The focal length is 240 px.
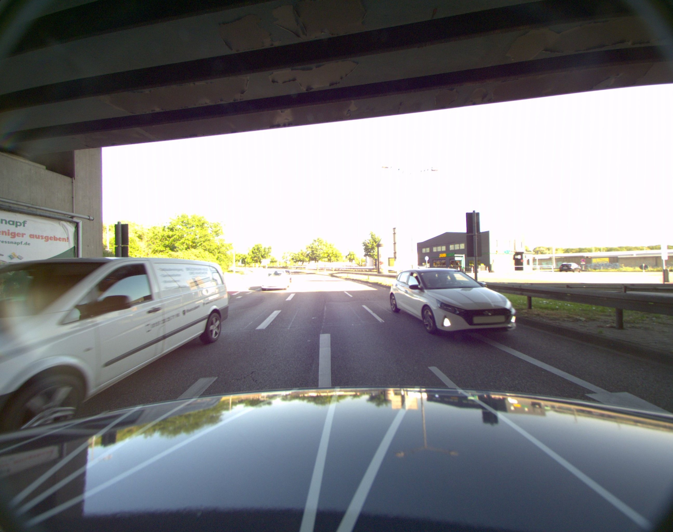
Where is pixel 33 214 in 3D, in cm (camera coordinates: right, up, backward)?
(-845, 149, -657)

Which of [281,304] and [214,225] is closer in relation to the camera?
[281,304]

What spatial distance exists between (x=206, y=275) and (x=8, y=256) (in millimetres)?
5405

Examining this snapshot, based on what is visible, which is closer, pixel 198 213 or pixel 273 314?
pixel 273 314

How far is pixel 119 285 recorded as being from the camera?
347 cm

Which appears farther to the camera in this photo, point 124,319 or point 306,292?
point 306,292

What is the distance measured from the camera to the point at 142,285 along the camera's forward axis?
11.6 ft

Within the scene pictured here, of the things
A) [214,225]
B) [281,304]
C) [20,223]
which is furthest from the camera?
[214,225]

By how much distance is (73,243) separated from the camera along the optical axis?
7.46 metres

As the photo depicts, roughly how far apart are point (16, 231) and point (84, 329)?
6798 mm

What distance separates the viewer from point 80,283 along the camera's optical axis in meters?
2.97

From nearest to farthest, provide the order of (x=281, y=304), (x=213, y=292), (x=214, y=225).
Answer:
(x=213, y=292) < (x=281, y=304) < (x=214, y=225)

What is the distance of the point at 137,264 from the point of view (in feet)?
48.2

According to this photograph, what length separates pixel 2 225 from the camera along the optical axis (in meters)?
5.91

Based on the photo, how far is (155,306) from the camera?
12.1 ft

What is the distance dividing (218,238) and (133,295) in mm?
60260

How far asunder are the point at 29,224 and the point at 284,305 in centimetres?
808

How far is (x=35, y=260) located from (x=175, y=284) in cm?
591

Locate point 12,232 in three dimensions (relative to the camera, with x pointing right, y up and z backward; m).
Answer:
(-8.39, 0.92, -6.09)

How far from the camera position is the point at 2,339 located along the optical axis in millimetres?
2104

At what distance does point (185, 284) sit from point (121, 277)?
1328 mm

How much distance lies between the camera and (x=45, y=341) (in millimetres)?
2252

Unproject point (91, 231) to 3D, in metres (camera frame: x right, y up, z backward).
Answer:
(-8.45, 1.27, -8.08)
